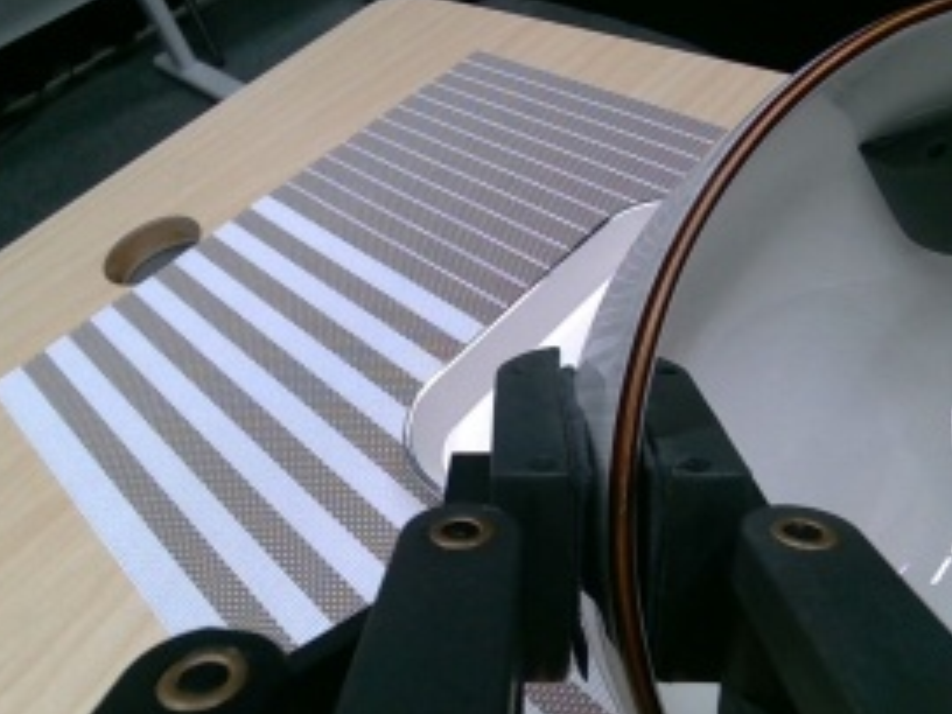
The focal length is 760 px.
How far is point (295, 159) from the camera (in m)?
0.396
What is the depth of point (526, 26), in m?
0.442
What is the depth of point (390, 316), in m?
0.308
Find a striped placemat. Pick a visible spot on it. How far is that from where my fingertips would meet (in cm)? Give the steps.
Where the fingertips would meet: at (586, 428), depth ≈ 11.4 cm
Striped placemat: at (208, 411), depth ≈ 29.2 cm
Ahead = object depth − fingertip depth = 29.2 − 11.4 = 17.8 cm
Right of the fingertips ≈ -13.0 cm
Down from the fingertips ≈ 0.5 cm
Straight-line distance = √(ahead² + right² + down²) = √(17.8² + (-13.0)² + 0.5²) = 22.0 cm
